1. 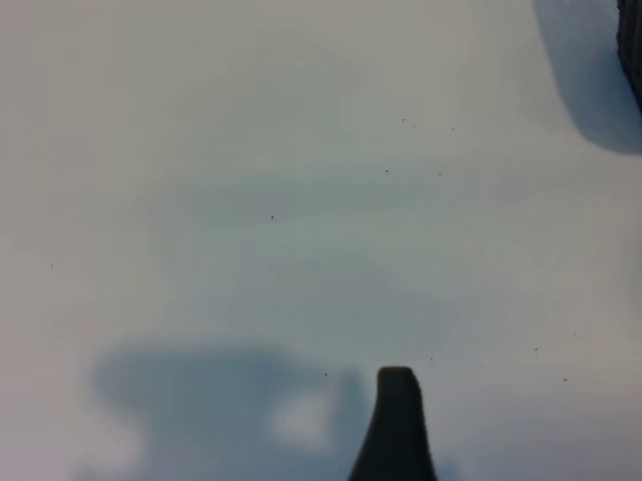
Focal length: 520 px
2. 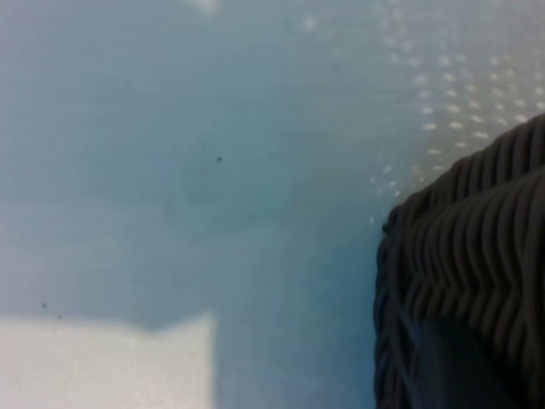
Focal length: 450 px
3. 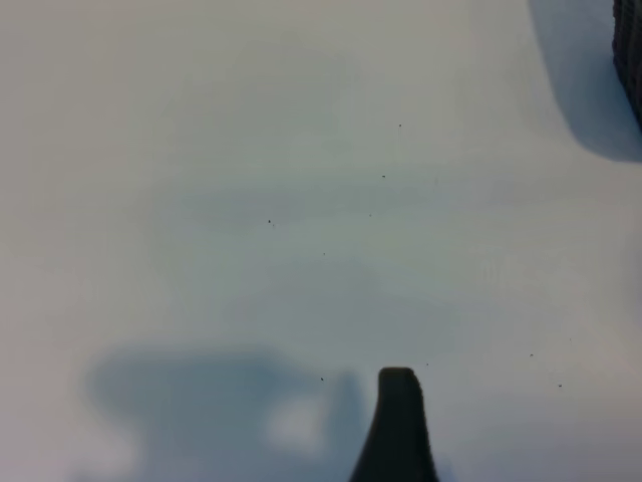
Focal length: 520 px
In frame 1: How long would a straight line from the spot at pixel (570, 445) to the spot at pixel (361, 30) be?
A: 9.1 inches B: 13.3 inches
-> B: 13.3 inches
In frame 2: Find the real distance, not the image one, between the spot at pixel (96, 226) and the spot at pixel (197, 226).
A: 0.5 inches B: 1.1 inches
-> B: 1.1 inches
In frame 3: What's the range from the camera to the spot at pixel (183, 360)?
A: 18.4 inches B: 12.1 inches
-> B: 12.1 inches
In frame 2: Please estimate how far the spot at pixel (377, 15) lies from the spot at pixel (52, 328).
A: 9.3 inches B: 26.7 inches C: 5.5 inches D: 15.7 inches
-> C: 5.5 inches
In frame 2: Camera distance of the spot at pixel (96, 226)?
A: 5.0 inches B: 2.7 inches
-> A: 5.0 inches
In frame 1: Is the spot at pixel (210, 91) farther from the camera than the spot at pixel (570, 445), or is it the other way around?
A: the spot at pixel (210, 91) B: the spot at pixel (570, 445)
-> A: the spot at pixel (210, 91)
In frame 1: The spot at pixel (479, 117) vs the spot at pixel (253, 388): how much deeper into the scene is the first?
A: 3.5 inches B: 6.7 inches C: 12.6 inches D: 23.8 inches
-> A: 3.5 inches
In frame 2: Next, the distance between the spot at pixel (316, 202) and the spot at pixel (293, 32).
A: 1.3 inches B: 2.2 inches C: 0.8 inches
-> B: 2.2 inches
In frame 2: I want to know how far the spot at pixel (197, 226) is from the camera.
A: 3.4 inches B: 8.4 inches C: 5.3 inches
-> C: 5.3 inches
